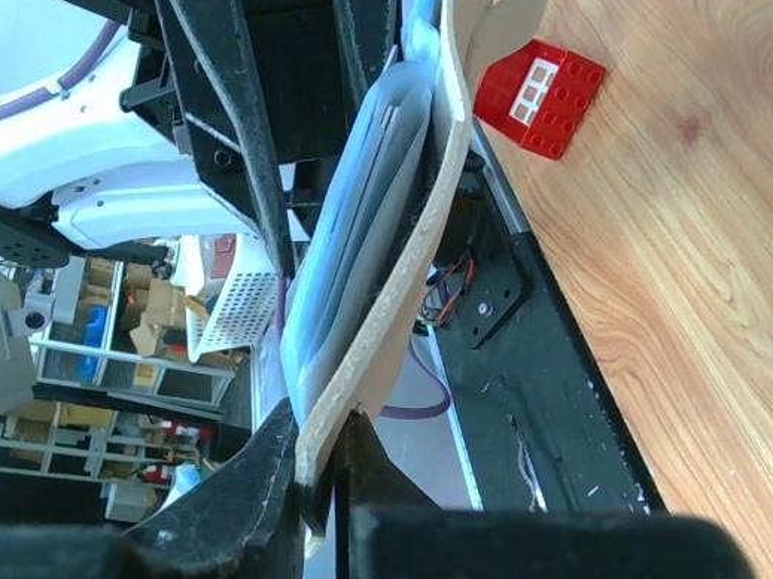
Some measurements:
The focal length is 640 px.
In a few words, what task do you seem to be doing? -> Holding up a beige pouch-like item
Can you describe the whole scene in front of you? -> Your dark gripper is pinching a thin beige item with bluish, translucent layers inside it. To the right is a wood-grain tabletop with a red toy brick piece that has a white window. To the left are white and black machine parts, a white perforated basket, and shelves holding boxes and other items.
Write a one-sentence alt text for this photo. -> A gripper holds a beige-edged item with translucent layers beside a wooden surface, with a red toy brick and cluttered shelves in view.
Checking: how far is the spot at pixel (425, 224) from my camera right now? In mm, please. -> 113 mm
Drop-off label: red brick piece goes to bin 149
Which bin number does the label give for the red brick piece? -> The label says the red brick piece goes to bin 149.
